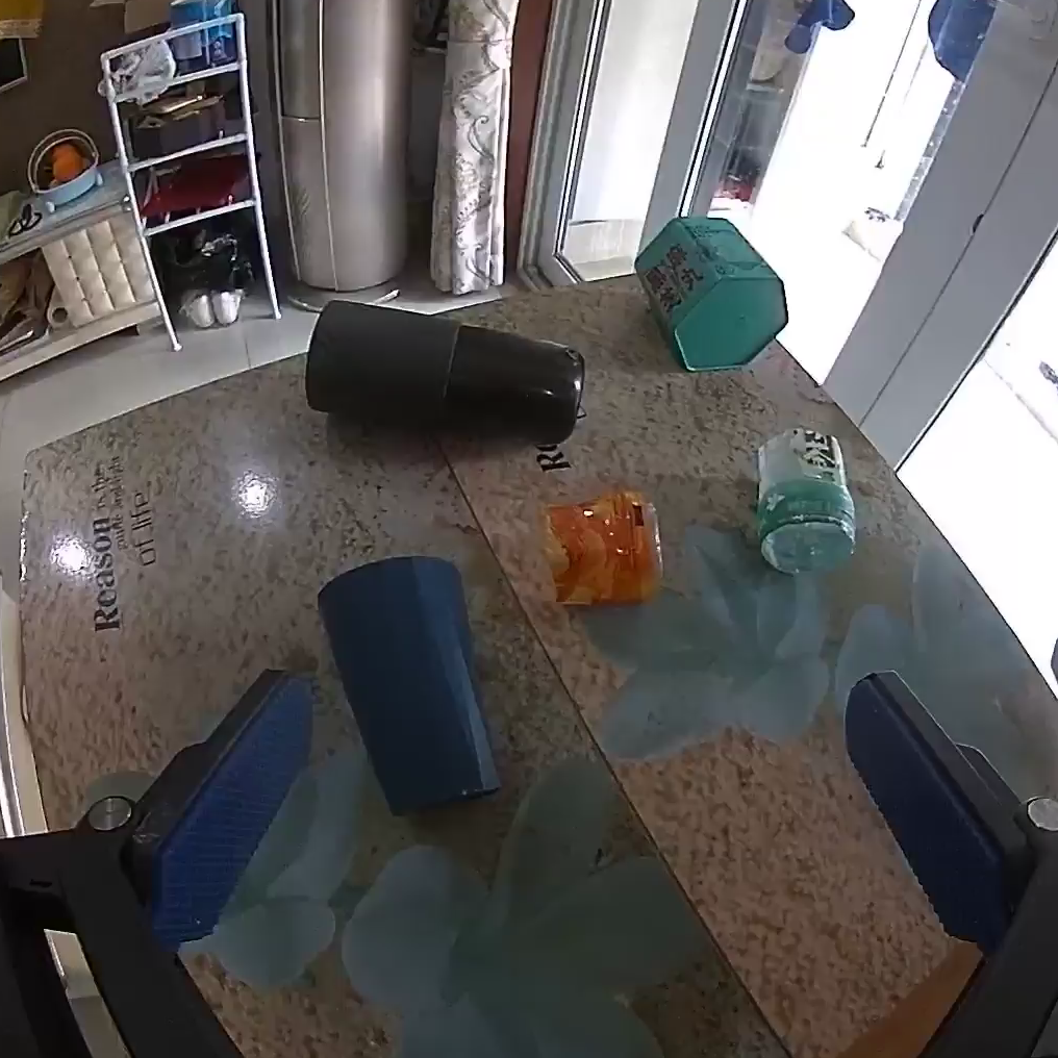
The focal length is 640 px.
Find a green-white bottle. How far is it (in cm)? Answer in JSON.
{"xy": [807, 513], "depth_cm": 37.6}
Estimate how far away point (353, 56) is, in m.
1.13
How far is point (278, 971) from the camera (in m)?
0.23
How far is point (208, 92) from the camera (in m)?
1.07
